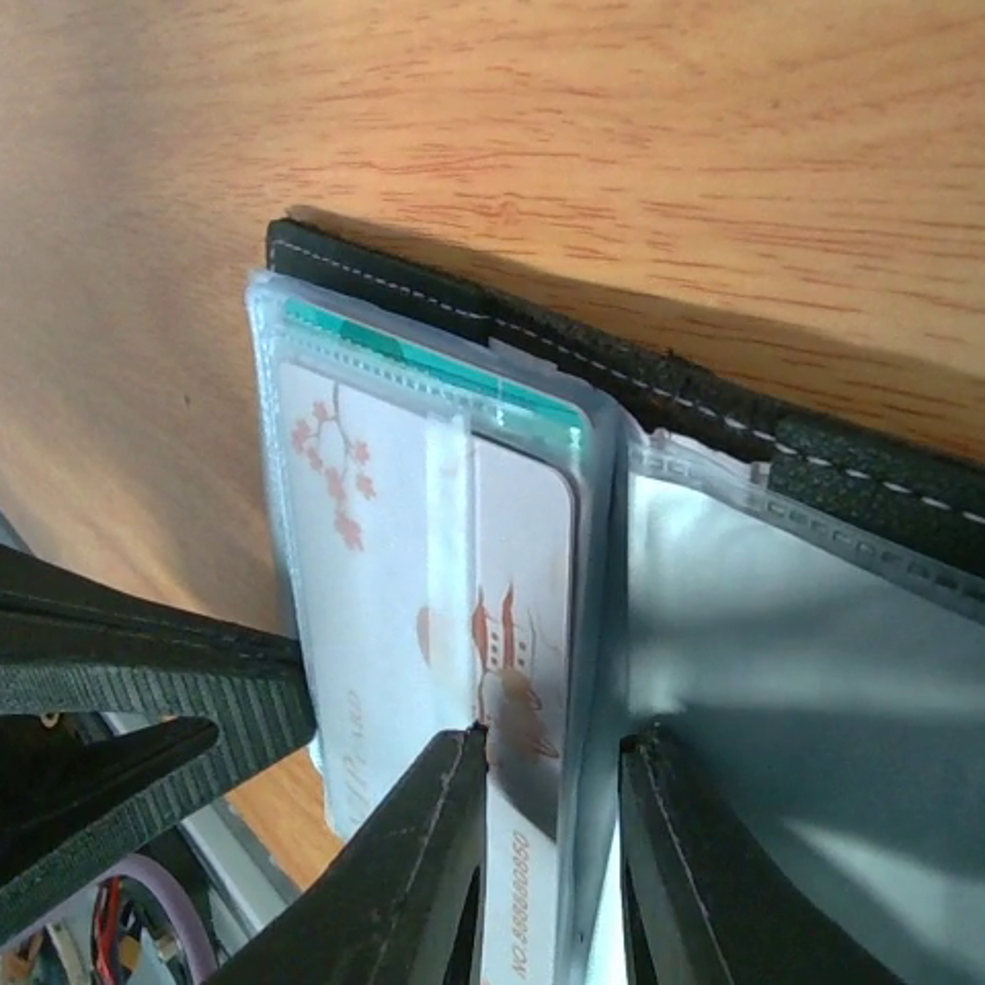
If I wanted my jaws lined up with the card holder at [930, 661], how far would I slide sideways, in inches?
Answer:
right by 1.3
